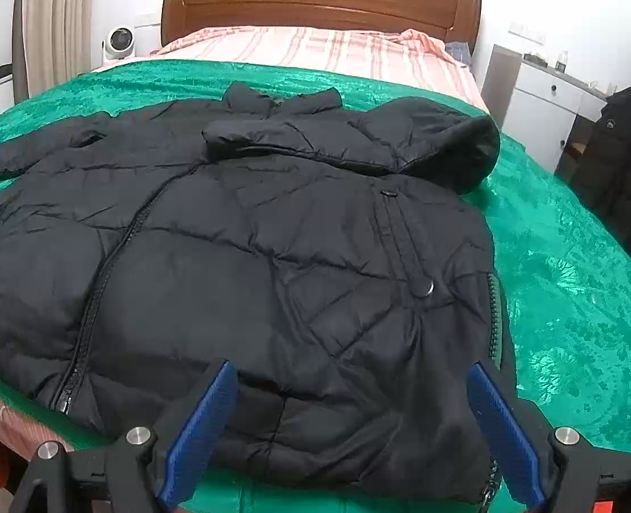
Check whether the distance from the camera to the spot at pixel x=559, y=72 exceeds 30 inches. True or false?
True

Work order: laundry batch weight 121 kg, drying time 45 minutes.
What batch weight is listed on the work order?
121 kg

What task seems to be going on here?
It looks like a gripper is about to handle or fold a garment laid out on a bed.

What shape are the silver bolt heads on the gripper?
Round

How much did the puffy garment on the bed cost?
Can't tell from the photo

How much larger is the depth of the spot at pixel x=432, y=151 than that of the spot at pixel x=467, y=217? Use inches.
Approximately 1.8 inches

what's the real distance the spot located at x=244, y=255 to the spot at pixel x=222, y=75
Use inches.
Approximately 36.6 inches

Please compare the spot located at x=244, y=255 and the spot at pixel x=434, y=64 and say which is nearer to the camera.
The spot located at x=244, y=255

